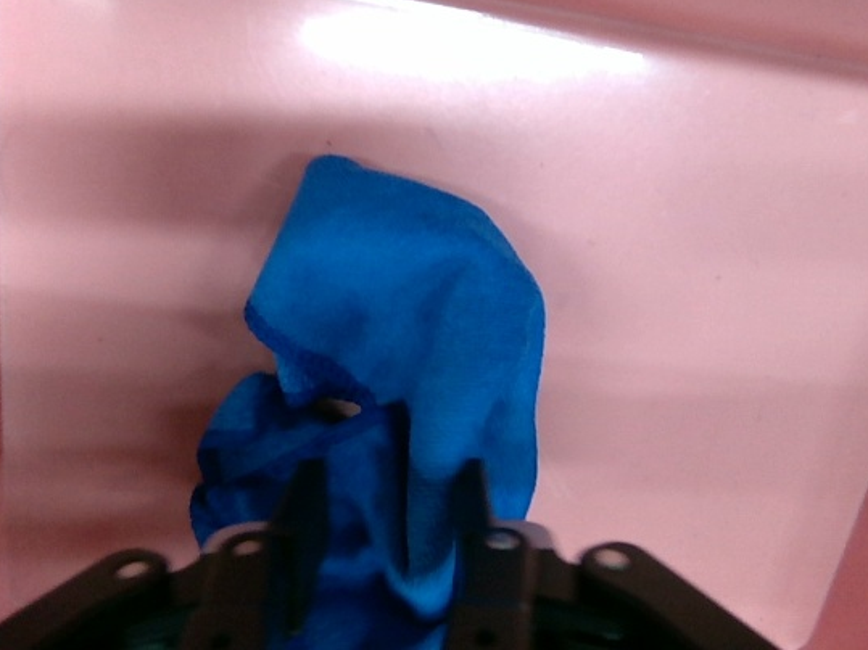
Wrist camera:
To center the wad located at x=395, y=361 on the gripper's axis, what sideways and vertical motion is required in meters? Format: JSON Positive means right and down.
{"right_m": 0.001, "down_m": -0.034}
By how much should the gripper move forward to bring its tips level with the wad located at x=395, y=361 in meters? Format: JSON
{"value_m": 0.006}
